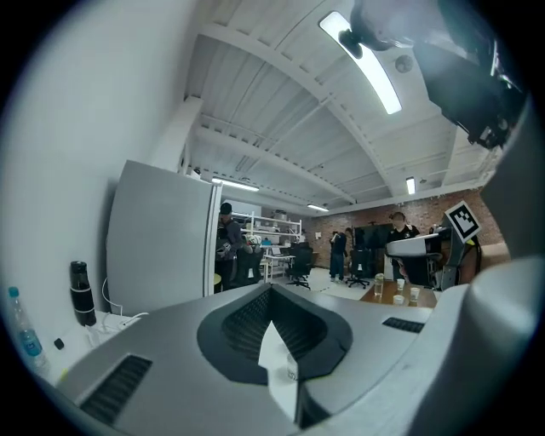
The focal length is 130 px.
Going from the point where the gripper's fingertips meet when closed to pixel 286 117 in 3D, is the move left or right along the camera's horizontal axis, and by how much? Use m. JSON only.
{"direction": "right", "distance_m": 0.210}

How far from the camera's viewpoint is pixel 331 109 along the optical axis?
47.89 inches

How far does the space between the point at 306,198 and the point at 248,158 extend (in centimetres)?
287.5

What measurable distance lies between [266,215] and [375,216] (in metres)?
3.918

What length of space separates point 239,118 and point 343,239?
382.5 cm

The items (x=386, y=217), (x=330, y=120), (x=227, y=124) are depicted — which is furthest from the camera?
(x=386, y=217)

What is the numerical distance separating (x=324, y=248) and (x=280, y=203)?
96.46 inches

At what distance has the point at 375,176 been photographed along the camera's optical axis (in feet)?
9.310

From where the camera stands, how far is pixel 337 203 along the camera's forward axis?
479.0 centimetres

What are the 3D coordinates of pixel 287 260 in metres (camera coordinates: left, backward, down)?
(-0.486, -3.922, 1.329)

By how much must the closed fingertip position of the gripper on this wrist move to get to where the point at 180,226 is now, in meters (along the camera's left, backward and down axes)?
(0.477, -0.471, -0.007)

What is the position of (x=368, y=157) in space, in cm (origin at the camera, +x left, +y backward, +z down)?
(-204.4, -222.7, -127.2)

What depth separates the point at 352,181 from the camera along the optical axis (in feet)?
10.845

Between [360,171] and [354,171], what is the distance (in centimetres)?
15.5

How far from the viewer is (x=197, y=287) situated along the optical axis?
59.8 cm

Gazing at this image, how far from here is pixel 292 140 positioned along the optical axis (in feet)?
6.894

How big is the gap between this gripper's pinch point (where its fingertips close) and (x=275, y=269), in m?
4.536

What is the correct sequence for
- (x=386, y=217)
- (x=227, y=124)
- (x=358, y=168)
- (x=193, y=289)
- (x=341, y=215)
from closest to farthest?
1. (x=193, y=289)
2. (x=227, y=124)
3. (x=358, y=168)
4. (x=386, y=217)
5. (x=341, y=215)

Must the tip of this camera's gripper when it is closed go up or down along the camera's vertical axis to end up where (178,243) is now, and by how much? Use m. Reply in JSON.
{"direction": "down", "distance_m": 0.079}

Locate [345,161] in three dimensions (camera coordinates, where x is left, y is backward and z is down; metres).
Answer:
(-1.615, -2.493, -1.245)

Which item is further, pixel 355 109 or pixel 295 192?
pixel 295 192

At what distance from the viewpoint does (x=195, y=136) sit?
1.760 m

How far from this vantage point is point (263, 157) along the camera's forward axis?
2334mm

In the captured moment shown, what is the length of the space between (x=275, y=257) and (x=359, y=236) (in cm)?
279.8

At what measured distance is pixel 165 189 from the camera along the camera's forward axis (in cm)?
54.0

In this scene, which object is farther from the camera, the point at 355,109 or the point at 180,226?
the point at 355,109

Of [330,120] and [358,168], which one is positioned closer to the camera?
[330,120]
